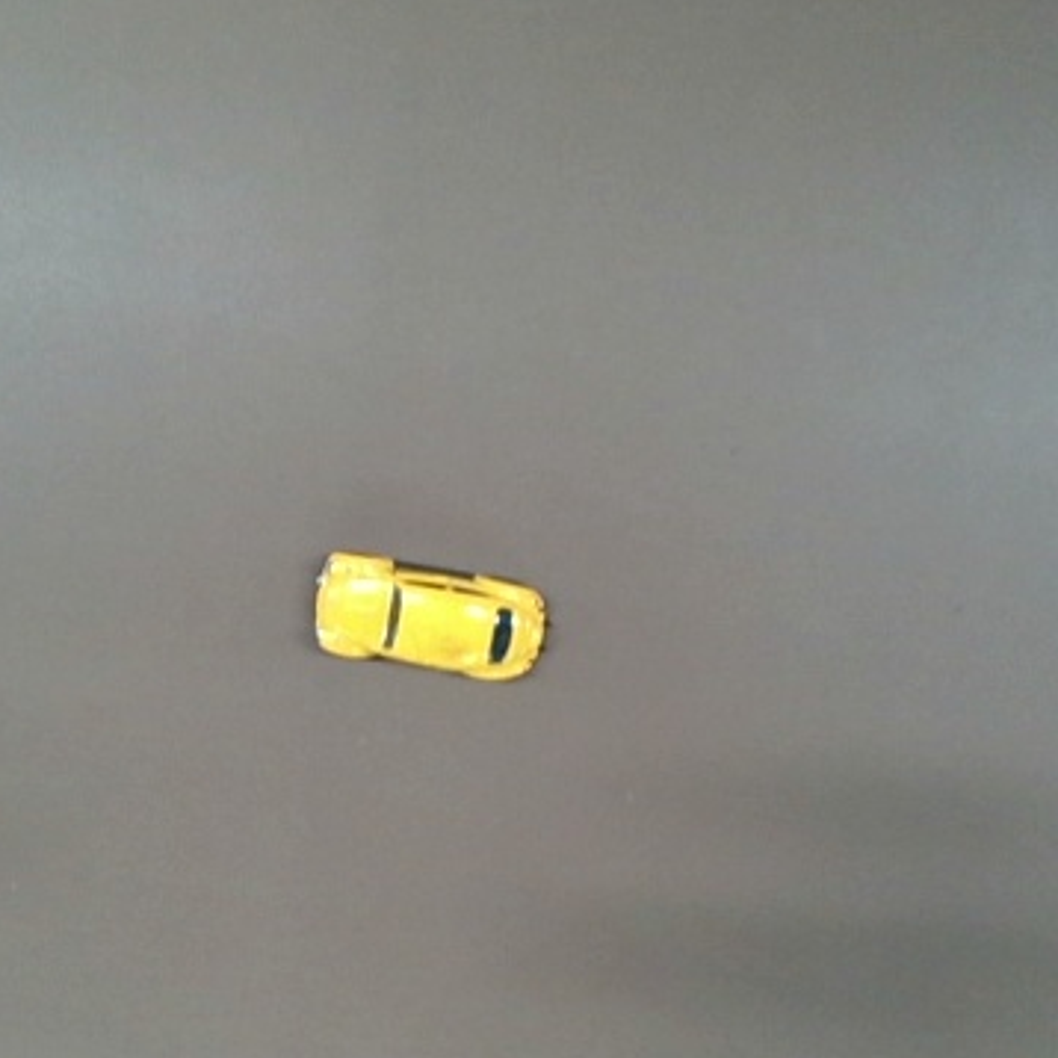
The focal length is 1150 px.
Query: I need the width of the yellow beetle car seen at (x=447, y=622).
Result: 5 centimetres
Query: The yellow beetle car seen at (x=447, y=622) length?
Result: 10 centimetres
